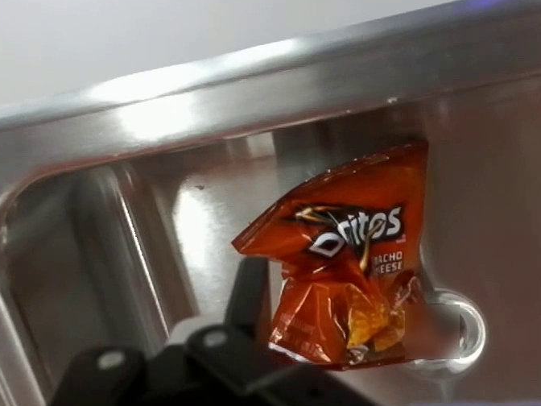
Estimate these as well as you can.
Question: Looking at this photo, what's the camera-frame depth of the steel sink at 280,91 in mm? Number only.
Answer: 254

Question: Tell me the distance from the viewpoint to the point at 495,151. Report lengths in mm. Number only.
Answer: 352

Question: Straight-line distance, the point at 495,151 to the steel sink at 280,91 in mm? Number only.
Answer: 167

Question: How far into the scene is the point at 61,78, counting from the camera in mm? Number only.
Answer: 279

